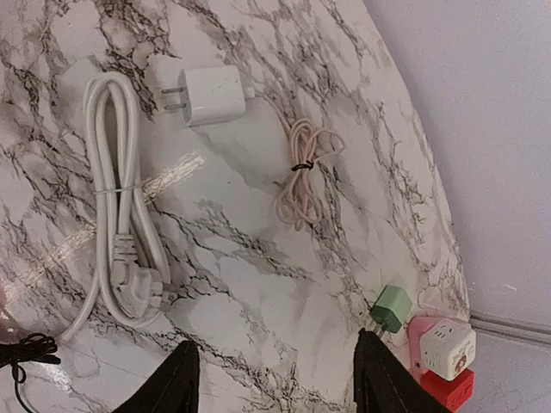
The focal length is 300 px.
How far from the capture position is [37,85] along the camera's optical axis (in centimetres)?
15.9

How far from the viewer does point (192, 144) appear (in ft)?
0.722

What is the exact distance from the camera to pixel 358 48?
1.032 feet

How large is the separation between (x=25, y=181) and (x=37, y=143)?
2.8cm

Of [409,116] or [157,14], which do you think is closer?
[157,14]

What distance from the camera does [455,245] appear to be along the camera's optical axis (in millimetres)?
426

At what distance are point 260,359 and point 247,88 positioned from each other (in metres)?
0.241

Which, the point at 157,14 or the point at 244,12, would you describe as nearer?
the point at 157,14

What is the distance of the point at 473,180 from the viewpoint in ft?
1.212

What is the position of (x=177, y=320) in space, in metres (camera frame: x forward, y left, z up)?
(0.212, 0.071, -0.090)

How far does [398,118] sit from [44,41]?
0.386 meters

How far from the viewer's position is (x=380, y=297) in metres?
0.324

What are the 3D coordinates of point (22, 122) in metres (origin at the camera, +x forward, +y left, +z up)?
(0.155, 0.175, 0.058)

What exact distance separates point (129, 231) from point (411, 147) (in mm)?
346

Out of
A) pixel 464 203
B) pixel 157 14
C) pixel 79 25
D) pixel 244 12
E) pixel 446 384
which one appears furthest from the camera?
pixel 464 203

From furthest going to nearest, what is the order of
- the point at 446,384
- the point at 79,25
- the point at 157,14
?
the point at 446,384
the point at 157,14
the point at 79,25

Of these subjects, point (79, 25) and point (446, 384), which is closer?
point (79, 25)

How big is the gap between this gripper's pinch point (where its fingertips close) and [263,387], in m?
0.198

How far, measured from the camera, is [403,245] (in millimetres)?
347

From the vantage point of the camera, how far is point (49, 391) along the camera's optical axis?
6.13 inches

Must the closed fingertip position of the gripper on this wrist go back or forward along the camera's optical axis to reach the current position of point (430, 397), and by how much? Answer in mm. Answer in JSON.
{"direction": "back", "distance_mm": 38}

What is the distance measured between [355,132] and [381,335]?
0.816ft

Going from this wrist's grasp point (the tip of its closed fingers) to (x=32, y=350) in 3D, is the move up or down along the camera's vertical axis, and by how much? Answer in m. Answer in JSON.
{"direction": "down", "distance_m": 0.046}

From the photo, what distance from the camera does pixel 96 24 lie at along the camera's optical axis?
178 mm

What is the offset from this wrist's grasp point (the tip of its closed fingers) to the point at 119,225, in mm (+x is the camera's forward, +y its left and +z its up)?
(78, 96, 38)

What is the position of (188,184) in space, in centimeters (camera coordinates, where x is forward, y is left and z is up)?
(21.9, 6.0, 1.5)

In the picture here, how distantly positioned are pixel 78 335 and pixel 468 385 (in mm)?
474
